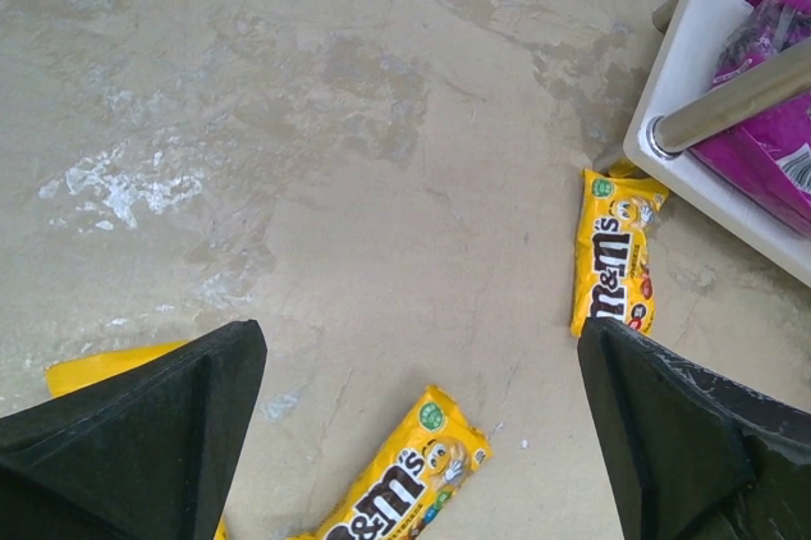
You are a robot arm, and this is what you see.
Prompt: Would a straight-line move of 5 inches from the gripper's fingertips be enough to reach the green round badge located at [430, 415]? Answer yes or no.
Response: no

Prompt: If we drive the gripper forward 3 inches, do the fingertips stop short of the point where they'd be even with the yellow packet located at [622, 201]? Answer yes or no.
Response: yes

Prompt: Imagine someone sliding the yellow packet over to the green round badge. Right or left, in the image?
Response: left

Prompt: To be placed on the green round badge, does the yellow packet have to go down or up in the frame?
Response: down

